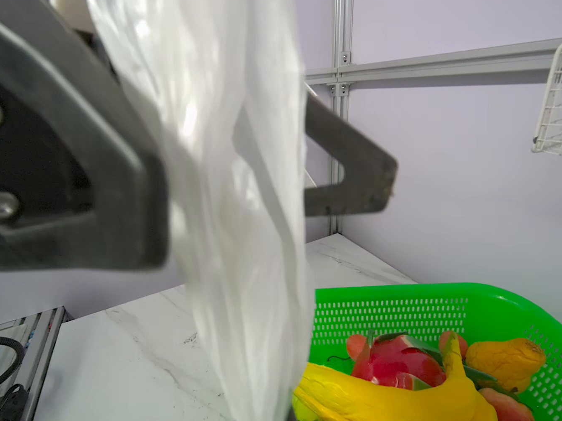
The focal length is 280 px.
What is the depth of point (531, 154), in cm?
39.5
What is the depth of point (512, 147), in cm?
41.2
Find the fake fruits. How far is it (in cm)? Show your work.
Pixel: (399, 404)
Edge pixels: (307, 405), (477, 393)
Size in the image = √((477 - 307)² + (405 - 393)²) = 170 px
Actual size ≈ 16.3 cm
Depth = focal length · actual size / size in the image = 280 · 16.3 / 170 = 26.8 cm
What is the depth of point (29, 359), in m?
0.510
